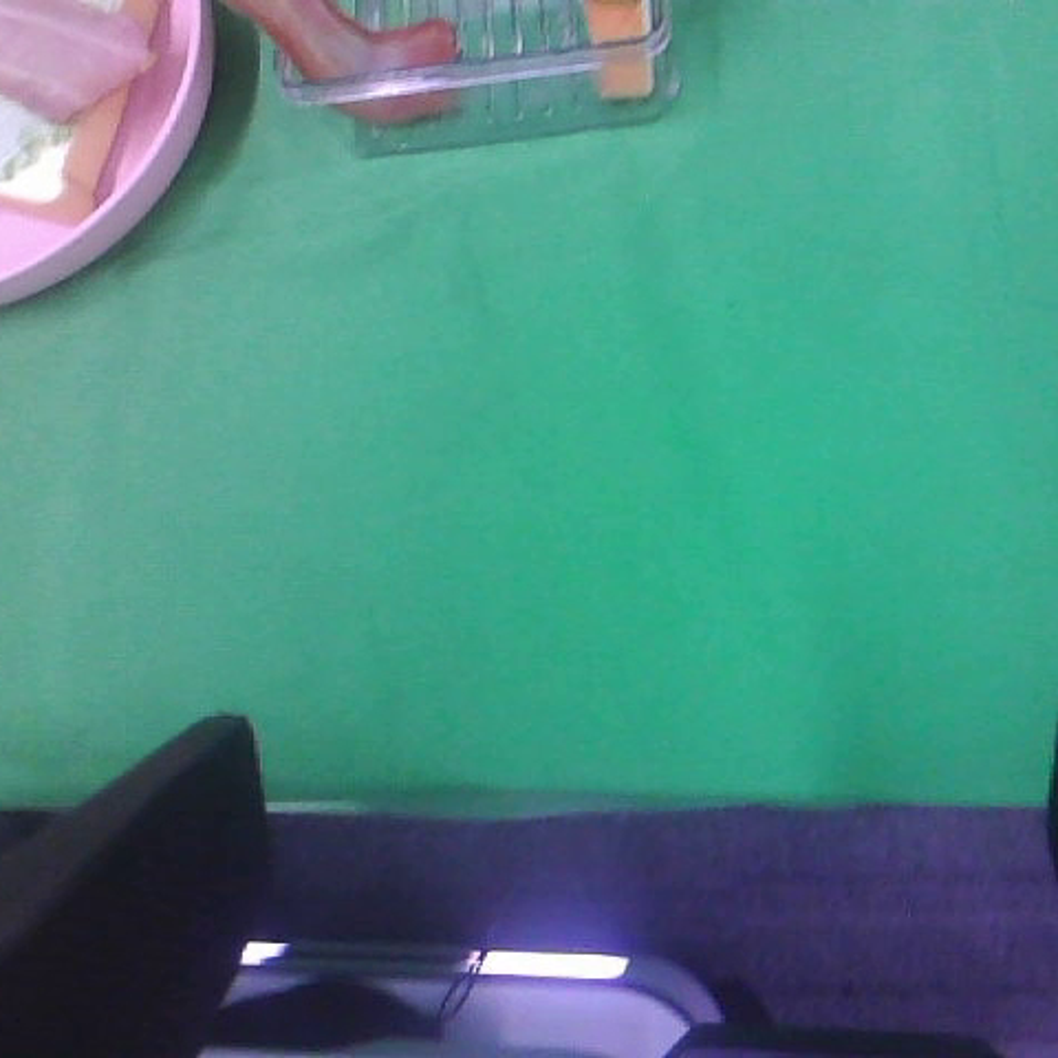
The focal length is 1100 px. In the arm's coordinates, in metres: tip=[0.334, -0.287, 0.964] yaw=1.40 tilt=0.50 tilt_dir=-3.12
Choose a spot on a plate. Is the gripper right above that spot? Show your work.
Plate: at (133, 199)
Where the gripper would land: (707, 702)
Offset right in the image ~ -0.201 m
Offset up in the image ~ 0.171 m
Image right, in the arm's axes = (cos(yaw), sin(yaw)) = (cos(1.40), sin(1.40)) = (0.170, 0.985)
Image up, in the arm's axes = (-sin(yaw), cos(yaw)) = (-0.985, 0.170)
Move = offset right * image right + offset up * image up = -0.201 * (0.170, 0.985) + 0.171 * (-0.985, 0.170) = (-0.203, -0.169) m
New position = tip + move = (0.334, -0.287) + (-0.203, -0.169) = (0.131, -0.456) m
Distance to move = sqrt((-0.203)**2 + (-0.169)**2) = 0.264 m
Lined up (within 0.02 m)? 0.264 >= 0.02, so no
